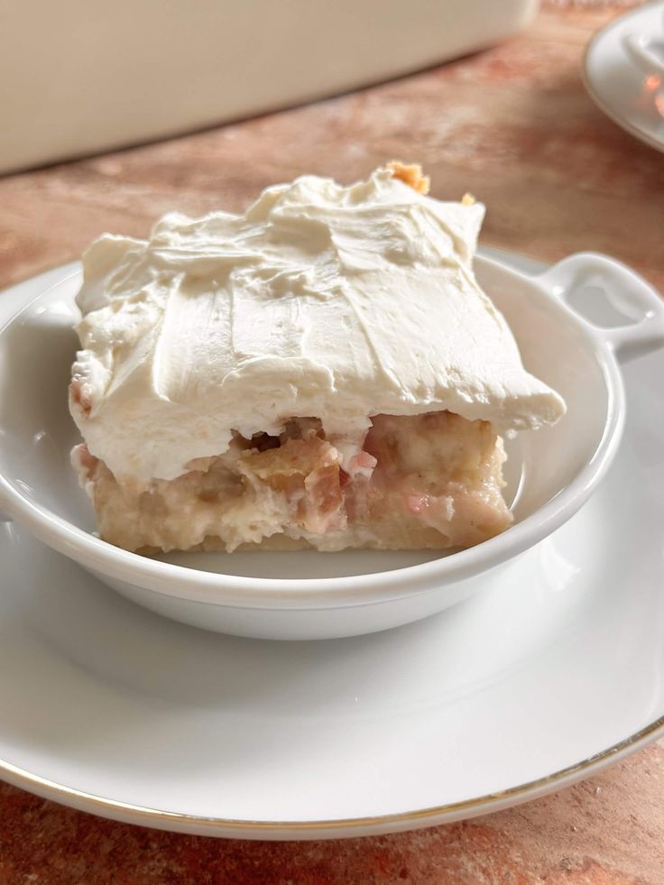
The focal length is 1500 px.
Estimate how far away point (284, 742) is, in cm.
22.3
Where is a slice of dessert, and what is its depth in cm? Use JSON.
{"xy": [300, 376], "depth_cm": 23.9}
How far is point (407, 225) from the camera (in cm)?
27.1
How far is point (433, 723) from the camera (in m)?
0.226
